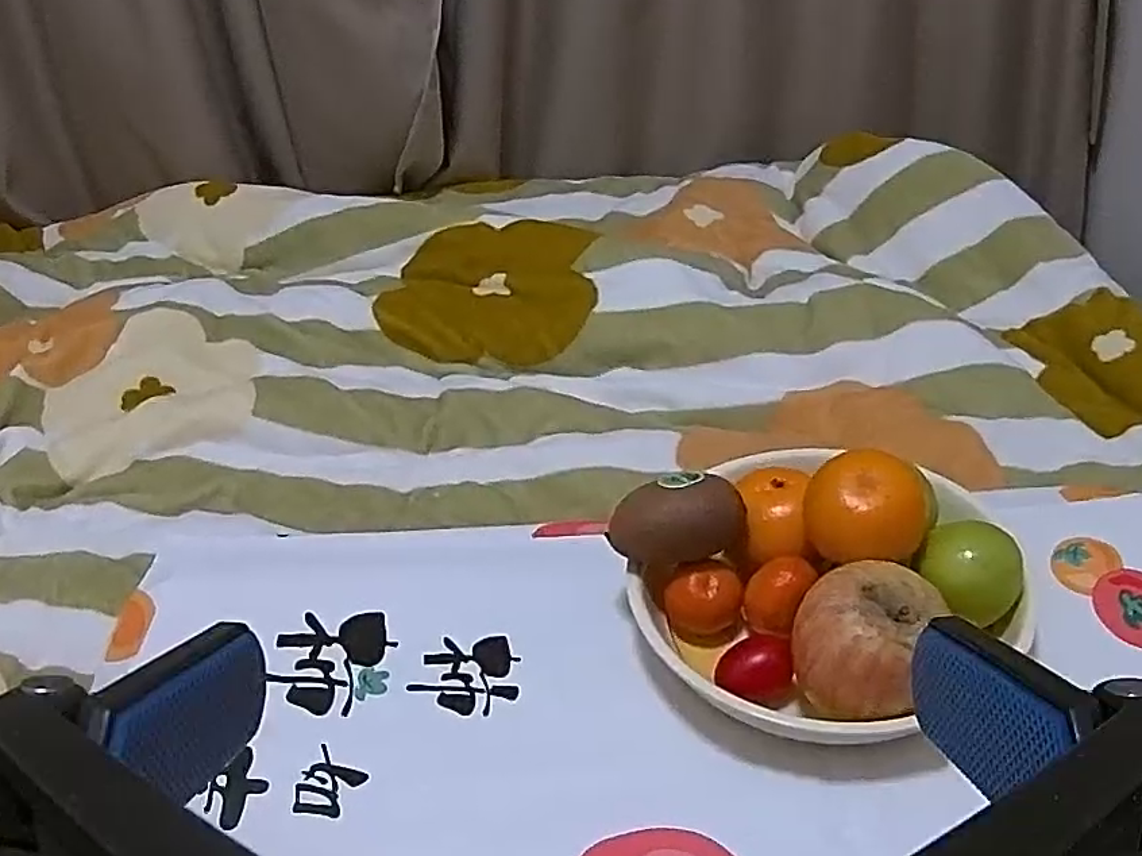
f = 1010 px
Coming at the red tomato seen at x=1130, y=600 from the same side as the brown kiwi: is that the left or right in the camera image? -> Left
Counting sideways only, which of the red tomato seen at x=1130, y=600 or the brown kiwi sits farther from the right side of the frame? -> The brown kiwi
